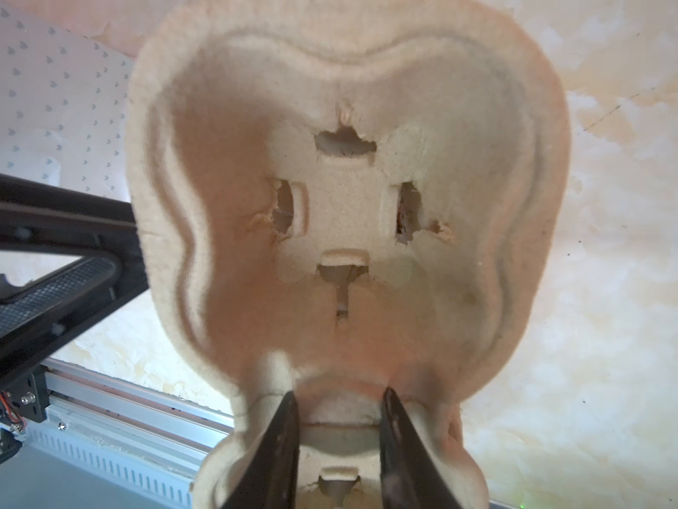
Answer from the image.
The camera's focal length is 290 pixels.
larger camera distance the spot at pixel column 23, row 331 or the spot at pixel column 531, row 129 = spot at pixel column 23, row 331
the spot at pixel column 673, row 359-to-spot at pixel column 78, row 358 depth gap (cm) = 14.8
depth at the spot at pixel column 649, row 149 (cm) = 14.5
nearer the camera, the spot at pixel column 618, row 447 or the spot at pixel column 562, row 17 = spot at pixel column 562, row 17
